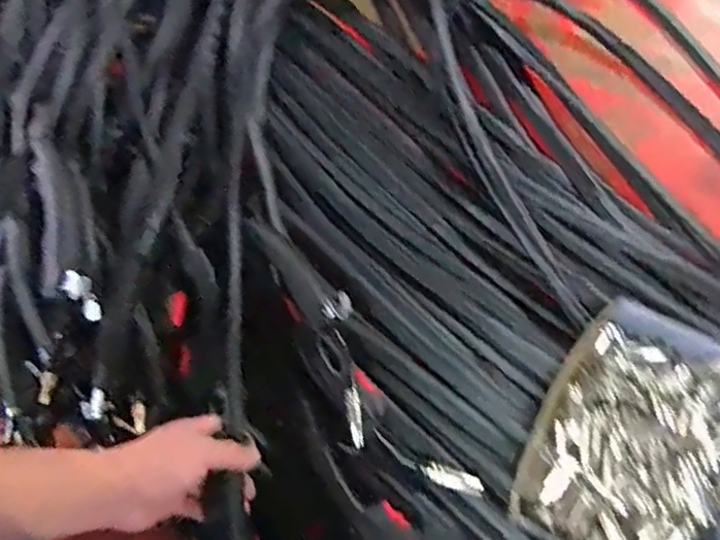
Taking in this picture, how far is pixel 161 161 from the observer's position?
74.4cm

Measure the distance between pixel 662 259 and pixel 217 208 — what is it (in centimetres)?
51.9

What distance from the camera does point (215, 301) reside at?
679 millimetres

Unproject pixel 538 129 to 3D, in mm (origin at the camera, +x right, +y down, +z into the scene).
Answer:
(239, -188, 828)

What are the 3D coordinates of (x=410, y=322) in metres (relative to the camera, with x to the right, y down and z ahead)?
(0.059, 0.061, 0.729)

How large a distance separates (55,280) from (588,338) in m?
0.536

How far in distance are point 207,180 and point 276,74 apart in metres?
0.195

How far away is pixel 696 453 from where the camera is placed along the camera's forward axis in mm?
590

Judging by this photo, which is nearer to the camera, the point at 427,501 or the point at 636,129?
the point at 427,501

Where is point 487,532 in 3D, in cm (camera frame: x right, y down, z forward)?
(12.2, 25.2, 59.6)

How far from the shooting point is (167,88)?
0.789 meters

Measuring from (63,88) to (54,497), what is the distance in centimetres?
50.1

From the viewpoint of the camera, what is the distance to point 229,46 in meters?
0.827

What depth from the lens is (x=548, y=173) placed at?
0.796 m

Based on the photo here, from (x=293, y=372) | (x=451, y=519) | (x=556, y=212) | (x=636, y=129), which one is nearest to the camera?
(x=451, y=519)

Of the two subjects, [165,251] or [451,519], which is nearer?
[451,519]

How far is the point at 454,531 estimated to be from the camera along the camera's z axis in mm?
605

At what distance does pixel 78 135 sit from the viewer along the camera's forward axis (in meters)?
0.735

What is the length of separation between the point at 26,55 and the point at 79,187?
23.8 cm

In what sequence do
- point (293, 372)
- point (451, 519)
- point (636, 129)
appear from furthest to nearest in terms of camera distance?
point (636, 129) > point (293, 372) > point (451, 519)

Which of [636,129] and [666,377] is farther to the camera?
[636,129]

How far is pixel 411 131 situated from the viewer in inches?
32.69

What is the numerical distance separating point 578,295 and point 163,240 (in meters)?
0.474
